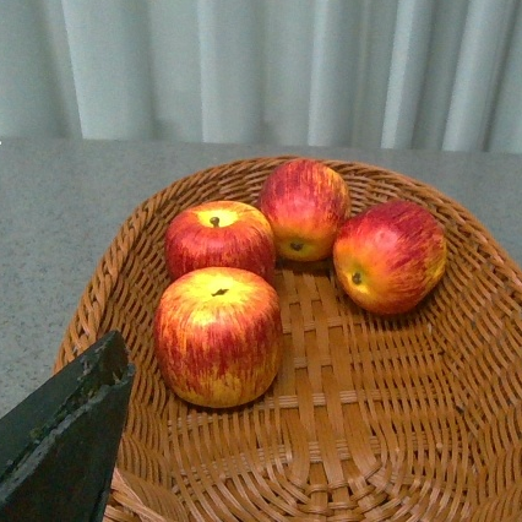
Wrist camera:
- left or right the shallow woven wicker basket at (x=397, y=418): right
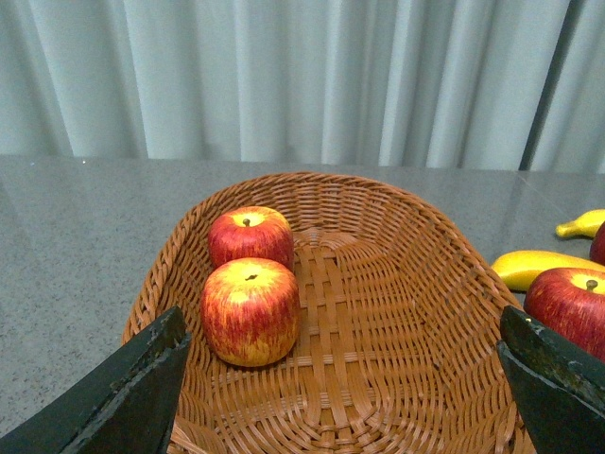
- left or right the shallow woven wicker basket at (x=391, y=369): right
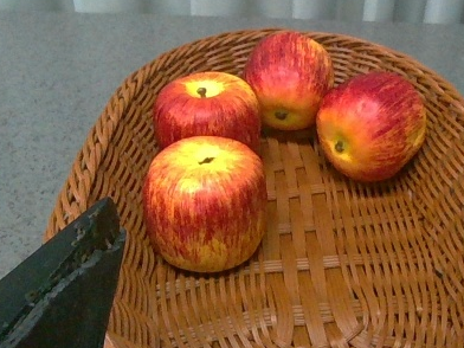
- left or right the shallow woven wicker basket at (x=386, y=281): right
